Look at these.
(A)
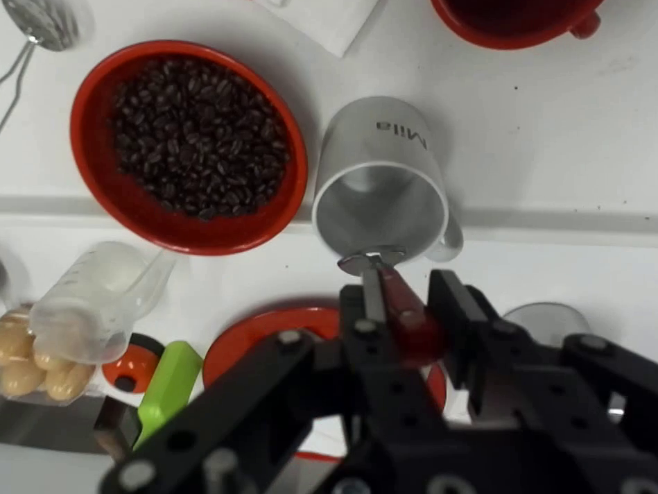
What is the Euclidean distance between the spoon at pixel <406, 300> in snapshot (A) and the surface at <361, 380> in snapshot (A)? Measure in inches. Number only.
2.6
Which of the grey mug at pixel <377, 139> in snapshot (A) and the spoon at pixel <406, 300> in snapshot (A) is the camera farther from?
grey mug
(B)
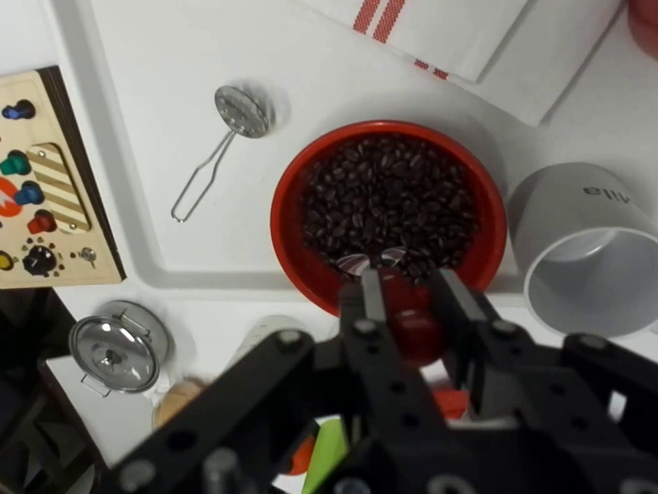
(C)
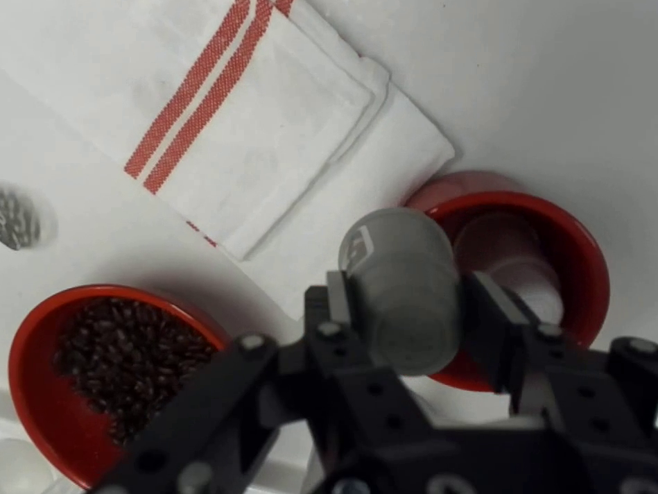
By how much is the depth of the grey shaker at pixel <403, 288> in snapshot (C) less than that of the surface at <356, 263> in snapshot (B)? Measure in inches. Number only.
10.5
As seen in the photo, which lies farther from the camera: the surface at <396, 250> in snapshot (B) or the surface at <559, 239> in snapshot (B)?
surface at <396, 250> in snapshot (B)
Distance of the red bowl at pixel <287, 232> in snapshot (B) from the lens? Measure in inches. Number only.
15.3
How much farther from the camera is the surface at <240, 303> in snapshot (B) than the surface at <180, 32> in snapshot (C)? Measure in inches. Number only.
8.7
